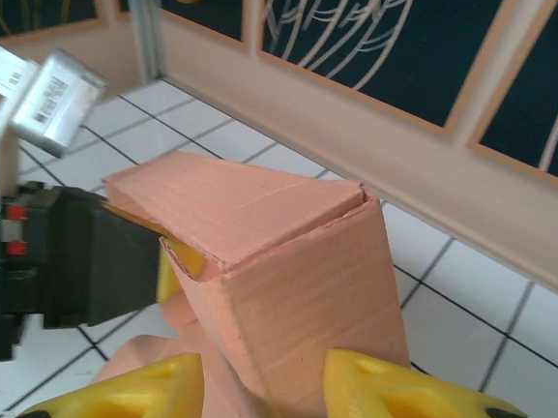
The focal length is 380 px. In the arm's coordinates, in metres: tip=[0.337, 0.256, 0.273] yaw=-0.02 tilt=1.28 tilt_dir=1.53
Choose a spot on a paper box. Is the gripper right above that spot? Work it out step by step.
Paper box: at (296, 283)
Spot straight below the gripper: (264, 371)
Offset right in the image ≈ 0.005 m
Offset up in the image ≈ 0.007 m
Image right, in the arm's axes = (cos(yaw), sin(yaw)) = (cos(-0.02), sin(-0.02)) = (1.000, -0.020)
Image up, in the arm's axes = (-sin(yaw), cos(yaw)) = (0.020, 1.000)
Move = offset right · image right + offset up · image up = 0.005 · (1.000, -0.020) + 0.007 · (0.020, 1.000) = (0.005, 0.007) m
Goal = tip + move = (0.337, 0.256) + (0.005, 0.007) = (0.342, 0.263) m
Distance to move = √(0.005² + 0.007²) = 0.009 m
Lined up (within 0.02 m)? 0.009 < 0.02, so yes
